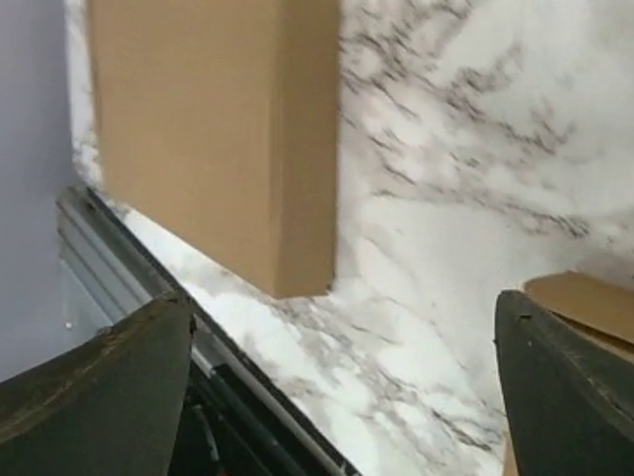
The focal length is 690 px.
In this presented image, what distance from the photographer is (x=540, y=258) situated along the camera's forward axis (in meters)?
0.22

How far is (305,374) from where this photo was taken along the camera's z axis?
358 mm

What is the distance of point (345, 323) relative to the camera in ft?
1.04

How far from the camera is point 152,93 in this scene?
0.36m

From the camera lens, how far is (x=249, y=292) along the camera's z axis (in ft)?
1.27

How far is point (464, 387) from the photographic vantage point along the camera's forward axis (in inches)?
10.37

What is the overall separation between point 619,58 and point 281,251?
0.16 m

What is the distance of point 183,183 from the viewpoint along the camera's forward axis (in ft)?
1.15

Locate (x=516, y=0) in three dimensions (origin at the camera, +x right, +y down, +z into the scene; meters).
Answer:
(0.062, -0.074, 0.207)

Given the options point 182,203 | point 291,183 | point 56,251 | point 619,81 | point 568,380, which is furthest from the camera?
point 56,251

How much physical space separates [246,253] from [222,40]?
93 millimetres

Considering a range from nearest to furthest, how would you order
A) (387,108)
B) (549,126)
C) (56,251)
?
(549,126), (387,108), (56,251)

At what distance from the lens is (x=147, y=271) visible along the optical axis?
512mm

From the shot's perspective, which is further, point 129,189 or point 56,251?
point 56,251

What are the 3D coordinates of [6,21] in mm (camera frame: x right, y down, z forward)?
(-238, -166, 535)

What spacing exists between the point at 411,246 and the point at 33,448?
0.656 feet

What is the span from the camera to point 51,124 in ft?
1.95

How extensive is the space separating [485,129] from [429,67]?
0.109 feet

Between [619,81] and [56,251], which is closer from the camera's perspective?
[619,81]

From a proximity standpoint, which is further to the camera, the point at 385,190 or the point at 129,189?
the point at 129,189

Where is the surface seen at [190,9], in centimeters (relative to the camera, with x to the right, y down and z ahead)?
(-5.6, -10.2, 30.8)

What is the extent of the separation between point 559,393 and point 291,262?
205mm

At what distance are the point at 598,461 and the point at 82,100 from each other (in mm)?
528
